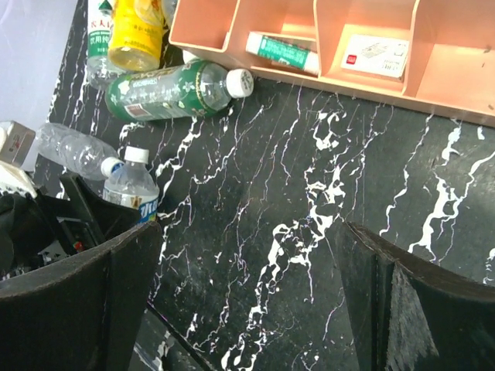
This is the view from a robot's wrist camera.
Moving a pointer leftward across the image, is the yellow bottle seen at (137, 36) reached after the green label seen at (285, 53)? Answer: yes
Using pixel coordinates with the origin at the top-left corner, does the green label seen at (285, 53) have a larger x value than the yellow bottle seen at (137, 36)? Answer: yes
